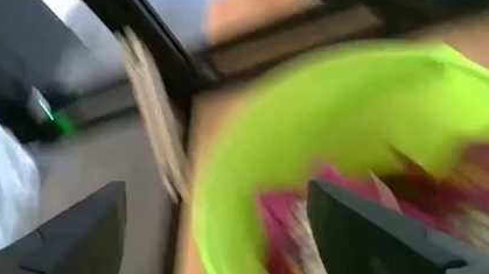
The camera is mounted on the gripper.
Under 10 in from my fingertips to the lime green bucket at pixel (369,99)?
yes
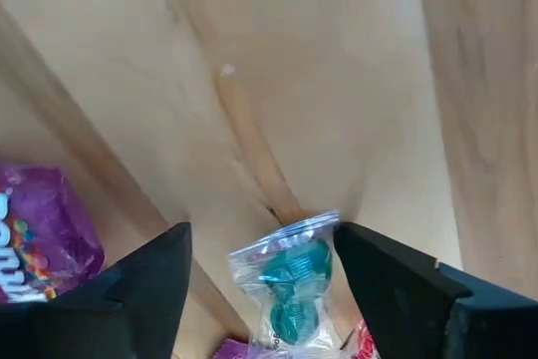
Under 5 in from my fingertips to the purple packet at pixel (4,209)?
yes
